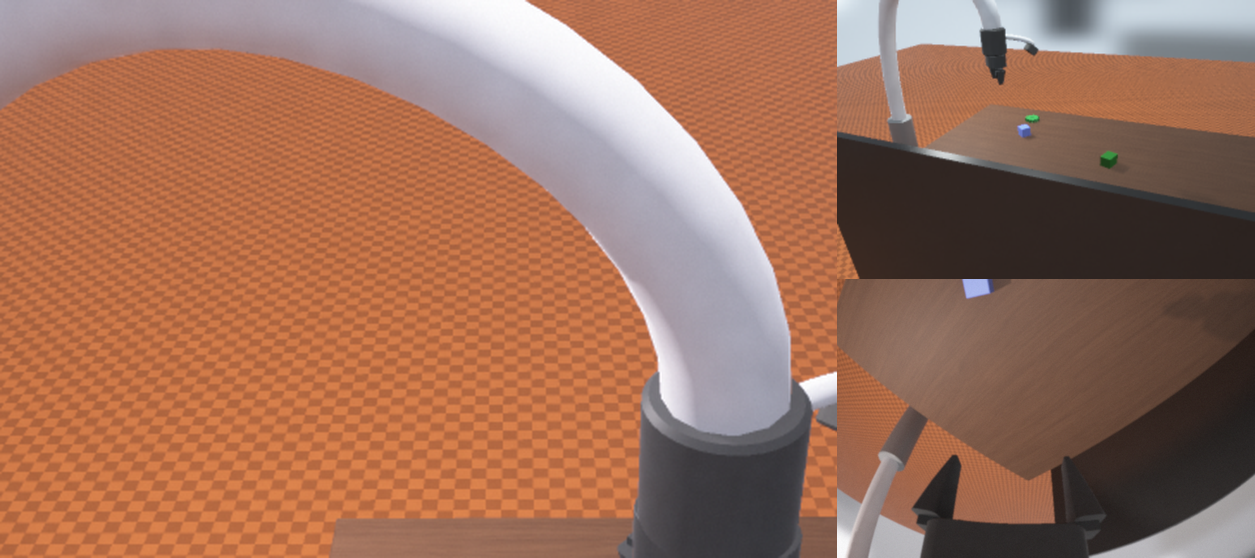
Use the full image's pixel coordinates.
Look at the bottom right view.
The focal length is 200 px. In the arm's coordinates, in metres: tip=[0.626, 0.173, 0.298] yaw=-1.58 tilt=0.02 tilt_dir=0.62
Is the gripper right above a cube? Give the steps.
Cube: pixel (978, 287)
Where the gripper would land: (1022, 342)
Gap right in the picture ≈ -0.055 m
Gap up in the picture ≈ 0.088 m
Picture right, in the arm's axes = (cos(yaw), sin(yaw)) = (cos(-1.58), sin(-1.58)) = (-0.009, -1.000)
Picture up, in the arm's axes = (-sin(yaw), cos(yaw)) = (1.000, -0.009)
Move = gap right × picture right + gap up × picture up = -0.055 × (-0.009, -1.000) + 0.088 × (1.000, -0.009) = (0.088, 0.054) m
Goal = tip + move = (0.626, 0.173) + (0.088, 0.054) = (0.714, 0.227) m
Distance to move = √(0.088² + 0.054²) = 0.103 m
Lined up (within 0.02 m)? 0.103 ≥ 0.02, so no
